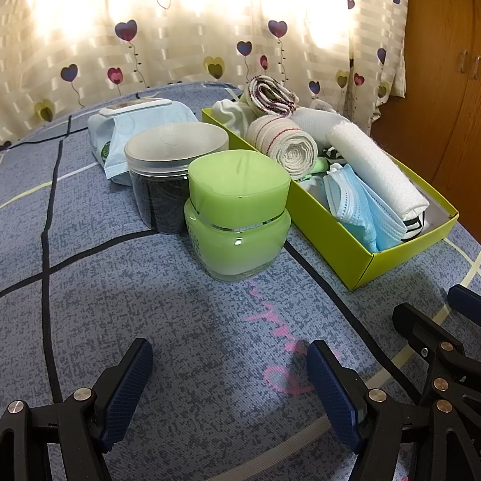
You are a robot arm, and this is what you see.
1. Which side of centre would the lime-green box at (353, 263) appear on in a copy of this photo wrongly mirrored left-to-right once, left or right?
left
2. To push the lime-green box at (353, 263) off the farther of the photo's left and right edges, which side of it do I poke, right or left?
right
